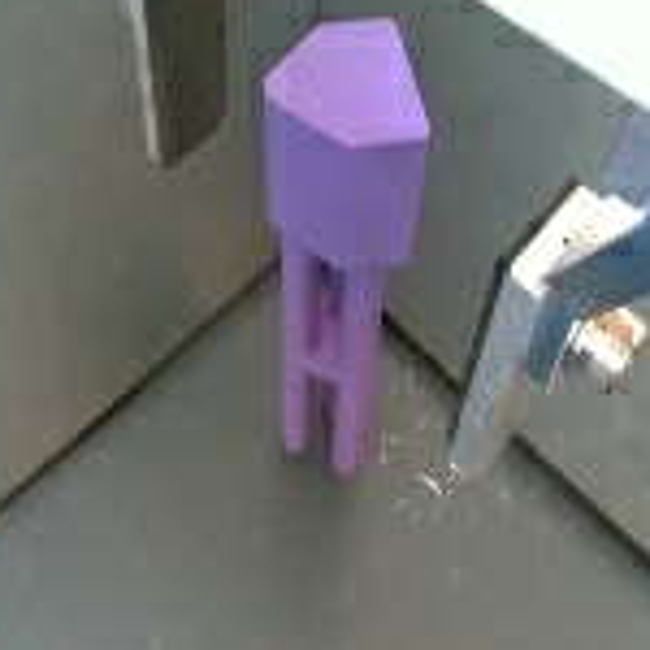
From the lens, the spot at 478,400 is about 12.3 centimetres away.
Along the camera's viewing axis, the grey worktop @ 201,587 is 29.4 centimetres out.
The distance from the camera to the spot at 392,223 is 23.3 centimetres.
